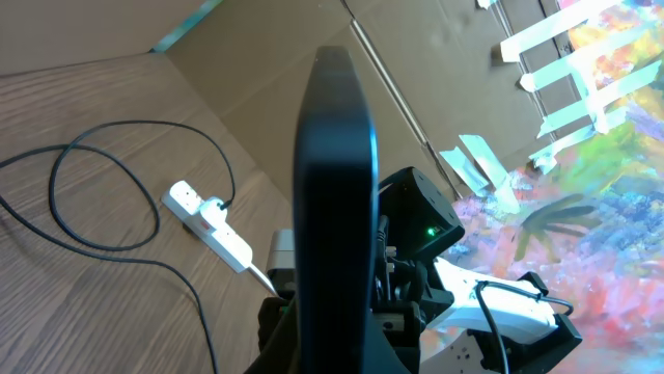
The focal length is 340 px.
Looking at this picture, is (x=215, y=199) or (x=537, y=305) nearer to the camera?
(x=537, y=305)

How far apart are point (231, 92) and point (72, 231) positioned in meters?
0.581

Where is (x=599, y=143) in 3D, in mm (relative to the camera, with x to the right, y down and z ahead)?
(761, -125, 955)

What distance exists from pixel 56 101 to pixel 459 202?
39.12 inches

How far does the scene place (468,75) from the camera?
877mm

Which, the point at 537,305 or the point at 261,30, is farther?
the point at 261,30

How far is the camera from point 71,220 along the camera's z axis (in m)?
0.430

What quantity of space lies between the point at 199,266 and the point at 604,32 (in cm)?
107.0

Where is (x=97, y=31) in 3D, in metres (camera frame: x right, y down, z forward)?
(-0.384, -0.253, 0.542)

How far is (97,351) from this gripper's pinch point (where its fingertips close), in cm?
41.5

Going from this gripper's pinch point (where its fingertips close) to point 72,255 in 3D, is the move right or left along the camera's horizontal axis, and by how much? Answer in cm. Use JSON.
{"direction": "left", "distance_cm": 31.9}

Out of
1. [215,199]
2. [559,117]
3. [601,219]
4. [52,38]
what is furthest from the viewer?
[601,219]

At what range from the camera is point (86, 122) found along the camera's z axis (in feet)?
1.759

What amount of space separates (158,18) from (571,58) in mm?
981

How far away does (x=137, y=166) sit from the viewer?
0.578m

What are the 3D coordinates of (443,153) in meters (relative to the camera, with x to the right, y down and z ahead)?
(0.317, -0.099, 0.970)

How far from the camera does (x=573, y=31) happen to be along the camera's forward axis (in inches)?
32.60

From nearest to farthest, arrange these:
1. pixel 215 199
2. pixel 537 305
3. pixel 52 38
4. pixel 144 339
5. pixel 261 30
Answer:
1. pixel 537 305
2. pixel 144 339
3. pixel 52 38
4. pixel 215 199
5. pixel 261 30

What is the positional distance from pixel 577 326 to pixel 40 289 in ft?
5.244

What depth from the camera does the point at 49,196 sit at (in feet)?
1.383

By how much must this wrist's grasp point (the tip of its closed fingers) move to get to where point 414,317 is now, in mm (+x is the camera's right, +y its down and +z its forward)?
(50, 44, 107)

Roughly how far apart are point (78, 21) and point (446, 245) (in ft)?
1.897

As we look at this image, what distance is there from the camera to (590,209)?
1.049m

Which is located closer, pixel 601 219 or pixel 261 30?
pixel 261 30

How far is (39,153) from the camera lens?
44.3 centimetres

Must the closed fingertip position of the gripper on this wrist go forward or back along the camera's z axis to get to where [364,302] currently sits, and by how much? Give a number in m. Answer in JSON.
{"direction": "back", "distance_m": 0.040}

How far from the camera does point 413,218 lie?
0.247m
